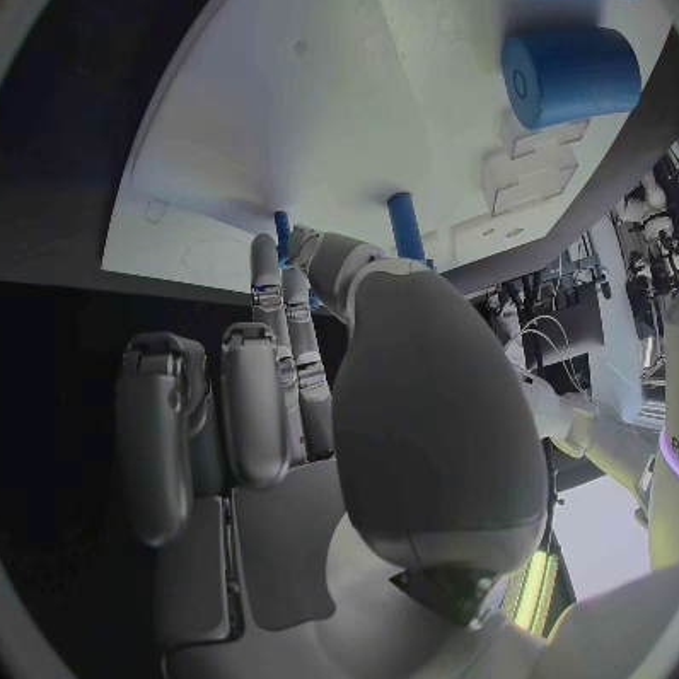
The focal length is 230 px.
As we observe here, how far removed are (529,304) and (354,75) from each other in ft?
2.991

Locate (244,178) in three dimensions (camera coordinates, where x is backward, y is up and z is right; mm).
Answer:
(-99, 64, -48)

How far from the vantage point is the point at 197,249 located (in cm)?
15.9

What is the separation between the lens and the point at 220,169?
0.293 feet

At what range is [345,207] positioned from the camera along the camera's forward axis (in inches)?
5.63

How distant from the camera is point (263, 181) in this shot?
105 mm

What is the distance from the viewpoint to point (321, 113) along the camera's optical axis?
78 millimetres

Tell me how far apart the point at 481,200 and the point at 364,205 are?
0.360 feet

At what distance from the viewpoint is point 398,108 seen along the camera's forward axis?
0.263ft

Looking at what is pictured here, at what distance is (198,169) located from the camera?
0.085 metres

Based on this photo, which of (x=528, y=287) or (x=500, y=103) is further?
(x=528, y=287)

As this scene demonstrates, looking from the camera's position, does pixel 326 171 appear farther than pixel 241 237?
No

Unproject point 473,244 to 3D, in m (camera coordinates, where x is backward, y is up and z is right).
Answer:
(-0.239, 0.090, 0.161)

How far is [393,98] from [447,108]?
0.030m

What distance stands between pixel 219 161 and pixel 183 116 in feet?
0.084

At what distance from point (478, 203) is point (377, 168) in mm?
115

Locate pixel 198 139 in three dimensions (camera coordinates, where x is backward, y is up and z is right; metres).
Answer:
(-0.071, 0.066, -0.060)

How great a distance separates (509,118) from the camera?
0.081m

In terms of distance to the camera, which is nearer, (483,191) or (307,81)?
(307,81)

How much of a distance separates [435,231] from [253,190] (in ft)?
0.561

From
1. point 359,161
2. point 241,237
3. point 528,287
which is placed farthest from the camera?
point 528,287

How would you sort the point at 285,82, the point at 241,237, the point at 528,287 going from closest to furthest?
the point at 285,82
the point at 241,237
the point at 528,287

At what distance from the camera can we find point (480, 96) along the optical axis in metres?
0.072
